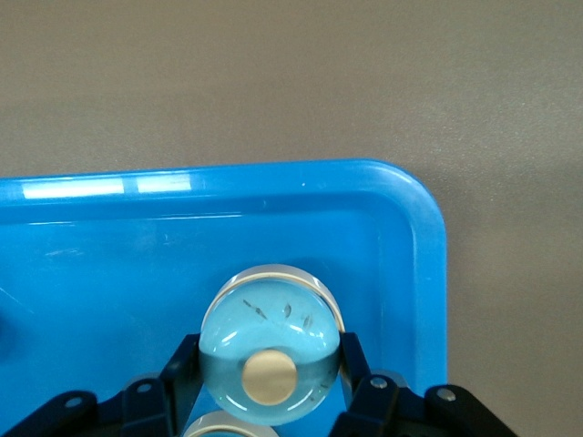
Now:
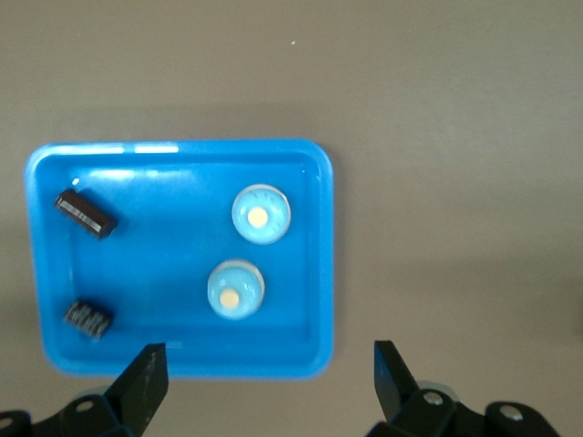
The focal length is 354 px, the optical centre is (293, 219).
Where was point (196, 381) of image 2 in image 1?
out of view
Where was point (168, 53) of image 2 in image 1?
out of view
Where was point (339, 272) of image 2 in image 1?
out of view
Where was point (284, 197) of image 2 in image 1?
[330, 293]
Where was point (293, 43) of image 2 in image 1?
out of view
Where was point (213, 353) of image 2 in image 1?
out of view
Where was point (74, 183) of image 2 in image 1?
out of view
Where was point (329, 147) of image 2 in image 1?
[423, 175]
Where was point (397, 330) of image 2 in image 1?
out of view
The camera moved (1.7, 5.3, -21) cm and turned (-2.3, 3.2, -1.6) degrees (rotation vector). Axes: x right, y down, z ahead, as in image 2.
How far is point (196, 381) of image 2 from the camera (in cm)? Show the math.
In image 1: out of view, so can't triangulate
Estimated depth ~ 43.5 cm
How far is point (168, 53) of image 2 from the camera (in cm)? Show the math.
In image 1: out of view, so can't triangulate
Estimated depth ~ 38.5 cm
